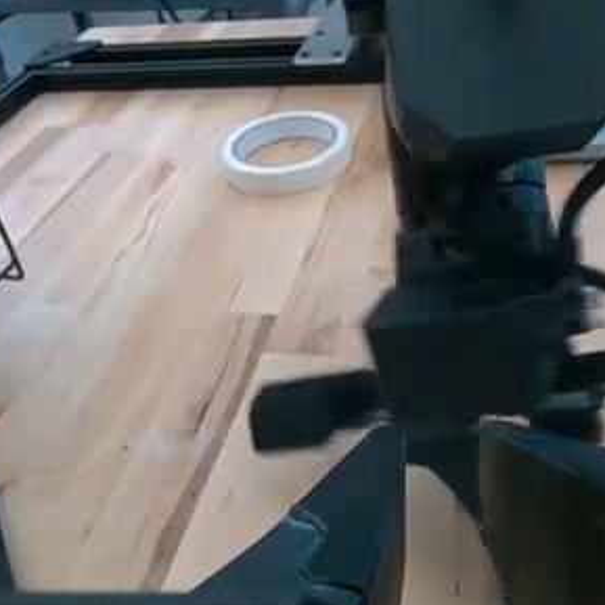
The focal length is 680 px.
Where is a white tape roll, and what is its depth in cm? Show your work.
Position in the image: (269, 181)
Edges: (222, 152), (350, 152)
Size in pixels = 350 - 222 = 128 px
Actual size: about 10.0 cm
Distance = focal length * actual size / size in pixels = 680 * 10.0 / 128 = 53.1 cm
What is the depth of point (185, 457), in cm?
33.7
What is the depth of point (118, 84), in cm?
67.7
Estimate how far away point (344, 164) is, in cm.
52.1
